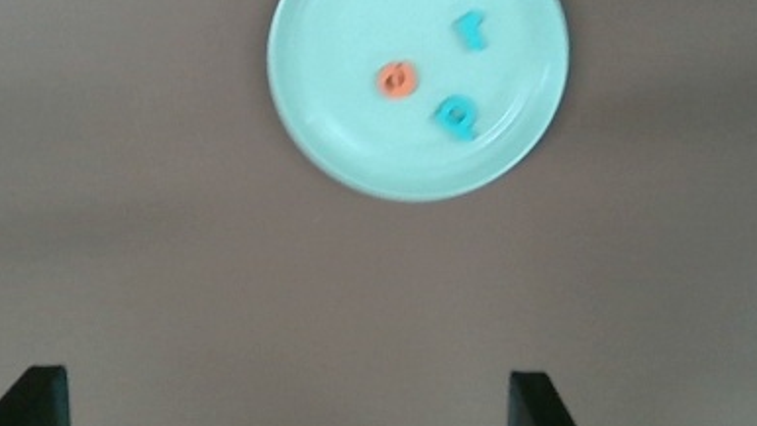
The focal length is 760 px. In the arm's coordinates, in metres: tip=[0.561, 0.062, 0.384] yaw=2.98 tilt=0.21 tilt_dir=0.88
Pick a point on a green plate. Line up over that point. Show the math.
Green plate: at (342, 34)
Spot straight below the gripper: (382, 37)
Gap right in the picture: about -0.029 m
Gap up in the picture: about 0.002 m
Picture right, in the arm's axes = (cos(yaw), sin(yaw)) = (cos(2.98), sin(2.98)) = (-0.987, 0.161)
Picture up, in the arm's axes = (-sin(yaw), cos(yaw)) = (-0.161, -0.987)
Move = gap right * picture right + gap up * picture up = -0.029 * (-0.987, 0.161) + 0.002 * (-0.161, -0.987) = (0.028, -0.007) m
Goal = tip + move = (0.561, 0.062) + (0.028, -0.007) = (0.589, 0.055) m
Distance to move = sqrt(0.028^2 + (-0.007)^2) = 0.029 m
Lined up before the move (within 0.02 m)? 0.029 >= 0.02, so no
